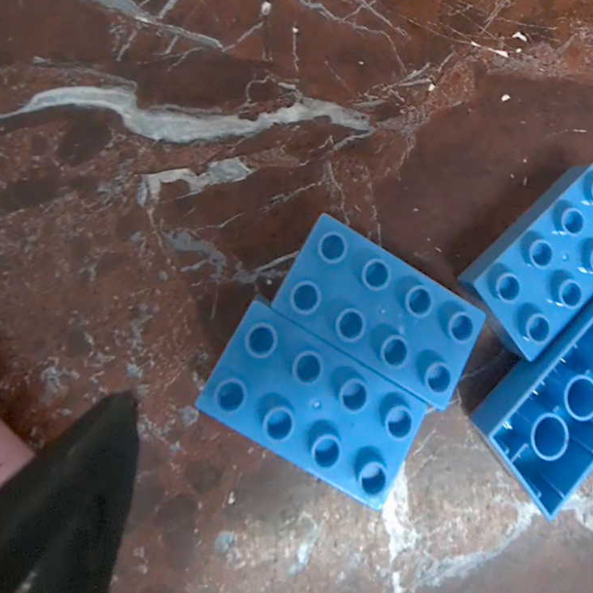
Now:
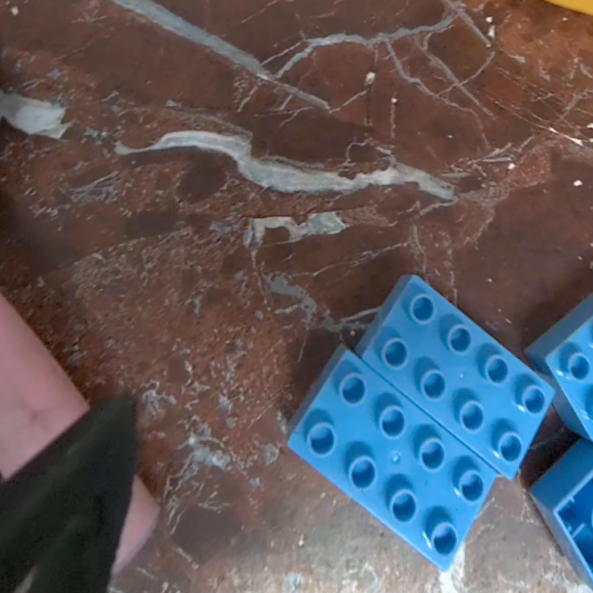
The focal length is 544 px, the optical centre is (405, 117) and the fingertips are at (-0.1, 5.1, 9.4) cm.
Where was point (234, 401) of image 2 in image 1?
[144, 368]
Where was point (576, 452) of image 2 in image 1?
[515, 374]
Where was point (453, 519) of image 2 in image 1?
[382, 458]
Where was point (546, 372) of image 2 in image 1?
[476, 297]
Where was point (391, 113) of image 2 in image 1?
[293, 45]
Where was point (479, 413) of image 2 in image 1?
[402, 348]
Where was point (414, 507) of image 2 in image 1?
[338, 451]
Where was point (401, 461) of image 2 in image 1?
[323, 406]
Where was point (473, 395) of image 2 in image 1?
[394, 330]
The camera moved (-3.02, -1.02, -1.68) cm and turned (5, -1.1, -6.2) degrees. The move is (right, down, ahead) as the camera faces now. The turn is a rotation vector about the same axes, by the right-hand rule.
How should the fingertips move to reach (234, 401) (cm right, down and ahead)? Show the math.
Match in image 1: (144, 368)
Lens distortion: small
Corrected for the turn = (144, 368) rotated by (-5, 1.1, 6.2) degrees = (117, 394)
Disparity in x = 117 - 234 = -117 px
Pixels from centre = 117 - 405 = -288 px
Depth = (focal length * move right - pixels from centre * move ahead) / disparity = (544 * (-3.02) - (-288) * (-1.68)) / (-117) = (-1642.88 - 483.84) / (-117) = -2126.72 / (-117) = 18.2 cm
Right of the camera ≈ -5.7 cm
Down from the camera ≈ 8.9 cm
Offset = (right, down, depth) - fingertips = (-5.7, 8.9, 18.2) - (-0.1, 5.1, 9.4) = (-5.6, 3.8, 8.8) cm
Is that point where the fingertips would close? no
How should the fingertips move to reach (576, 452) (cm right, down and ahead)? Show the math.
Match in image 1: (515, 374)
Lens distortion: small
Corrected for the turn = (515, 374) rotated by (-5, 1.1, 6.2) degrees = (499, 448)
Disparity in x = 499 - 576 = -77 px
Pixels from centre = 499 - 405 = 94 px
Depth = (focal length * move right - pixels from centre * move ahead) / disparity = (544 * (-3.02) - 94 * (-1.68)) / (-77) = (-1642.88 - (-157.92)) / (-77) = -1484.96 / (-77) = 19.3 cm
Right of the camera ≈ 6.0 cm
Down from the camera ≈ 11.2 cm
Offset = (right, down, depth) - fingertips = (6.0, 11.2, 19.3) - (-0.1, 5.1, 9.4) = (6.1, 6.1, 9.9) cm
Is that point where the fingertips would close? no
